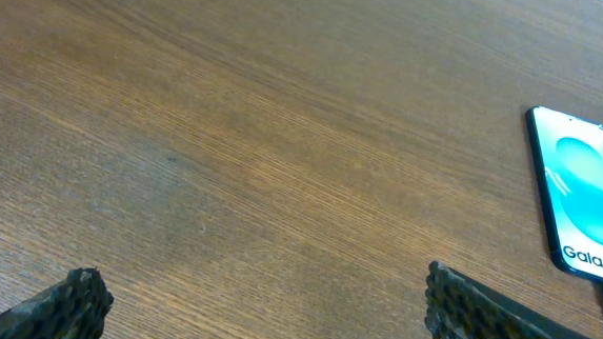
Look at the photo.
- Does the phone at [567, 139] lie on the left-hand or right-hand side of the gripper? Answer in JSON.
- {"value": "right"}
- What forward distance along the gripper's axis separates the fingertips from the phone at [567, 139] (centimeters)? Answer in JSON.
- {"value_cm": 20.3}
